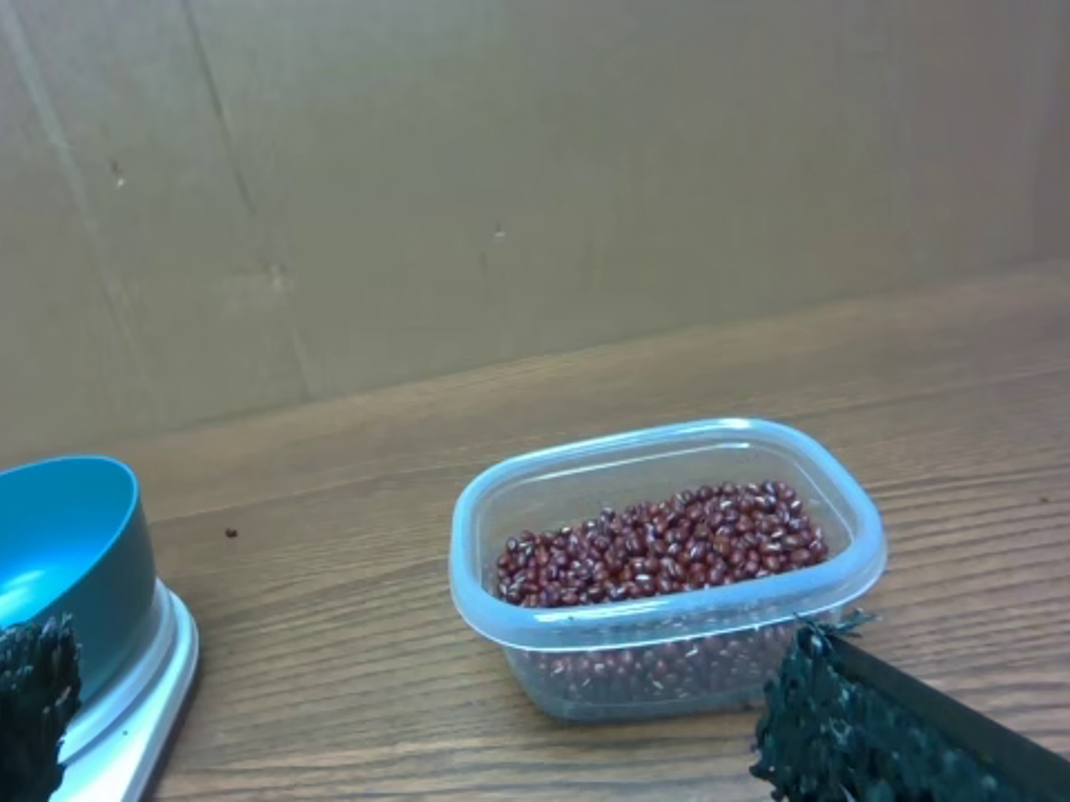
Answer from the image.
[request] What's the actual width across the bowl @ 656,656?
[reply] approx. 15.0 centimeters
